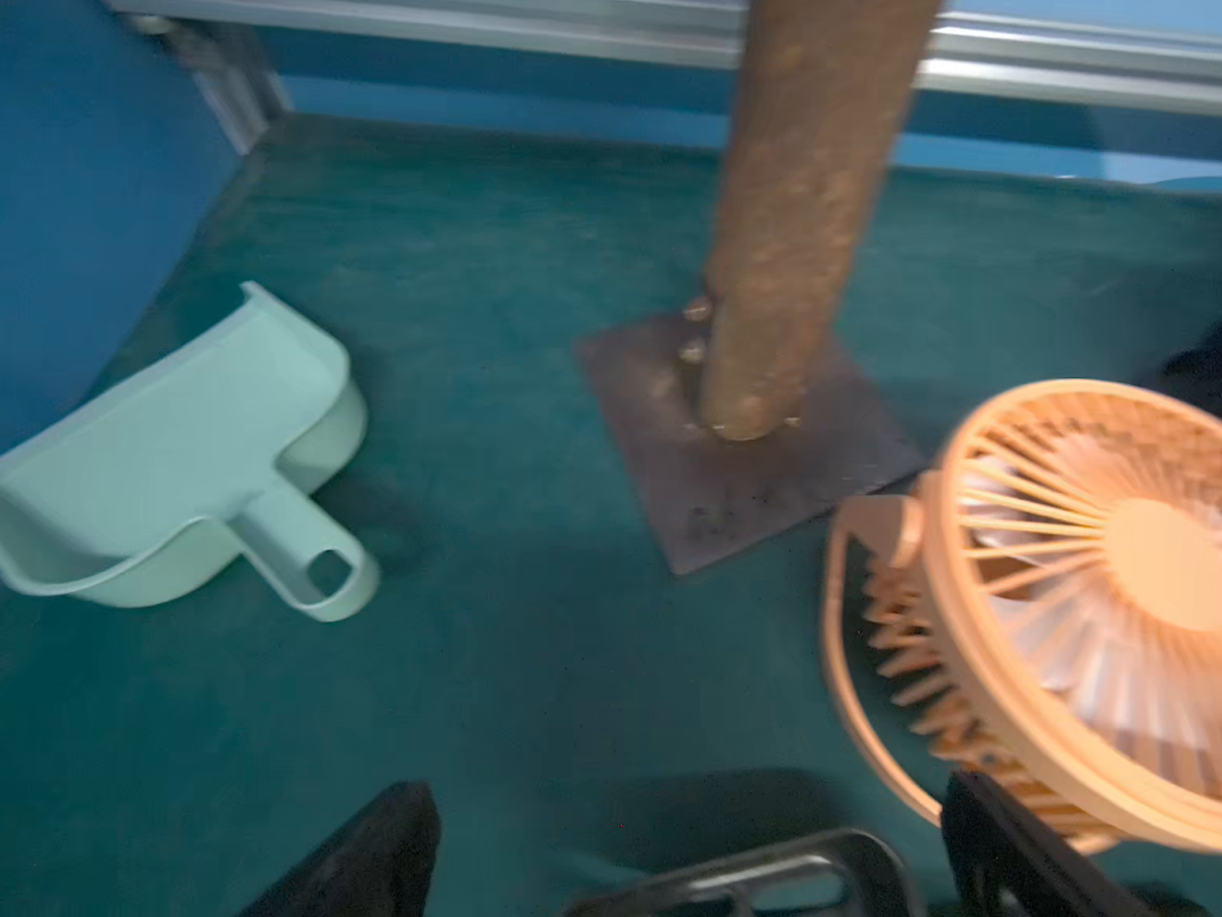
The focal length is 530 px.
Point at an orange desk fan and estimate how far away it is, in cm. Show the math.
Pixel: (1145, 634)
Edge pixels: (1120, 838), (1138, 389)
Span in the image = √((1138 - 1120)² + (838 - 389)²) = 449 px
Physical span ≈ 13.1 cm
Distance from the camera = focal length × physical span / span in the image = 530 × 13.1 / 449 = 15.5 cm
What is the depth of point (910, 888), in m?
0.169
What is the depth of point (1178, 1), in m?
0.347
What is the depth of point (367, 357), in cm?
29.5
